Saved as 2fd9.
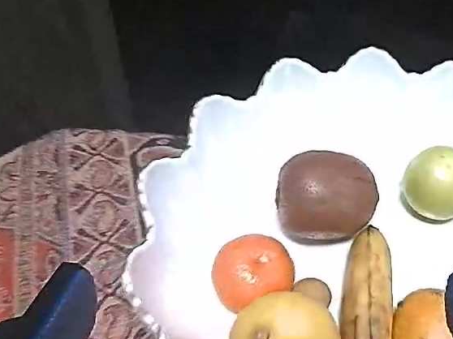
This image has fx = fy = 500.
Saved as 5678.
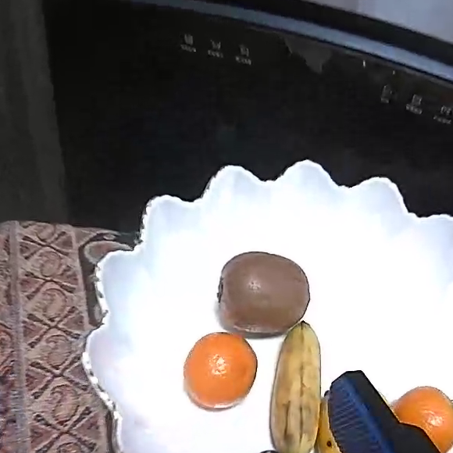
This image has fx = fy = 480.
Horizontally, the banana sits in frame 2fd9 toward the right.
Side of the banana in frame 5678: right.
